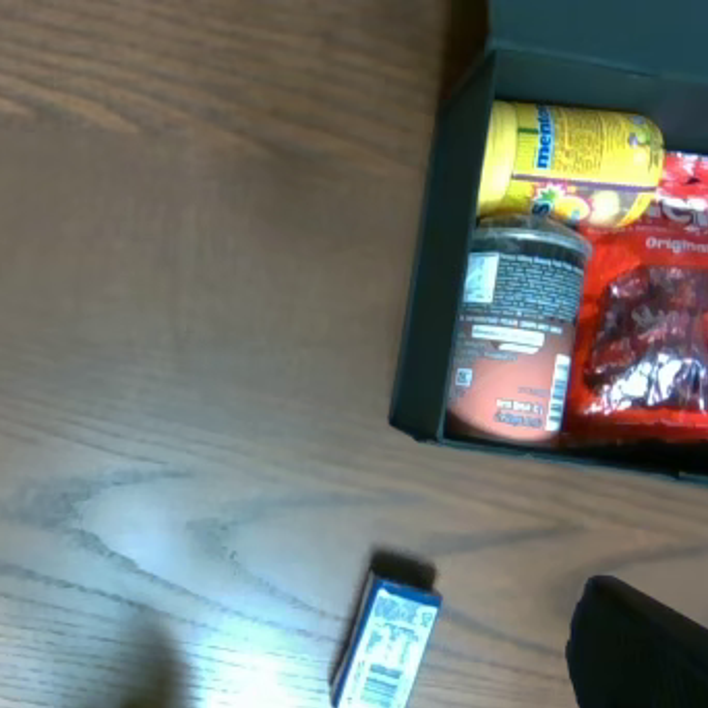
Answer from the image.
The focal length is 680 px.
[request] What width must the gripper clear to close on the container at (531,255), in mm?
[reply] ~55mm
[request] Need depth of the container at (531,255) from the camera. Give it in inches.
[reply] ~12.2in
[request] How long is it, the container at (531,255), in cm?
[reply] ~10.3cm
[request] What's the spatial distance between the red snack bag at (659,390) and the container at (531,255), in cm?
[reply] ~10.2cm
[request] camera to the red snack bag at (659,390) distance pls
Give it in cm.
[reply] ~33.5cm
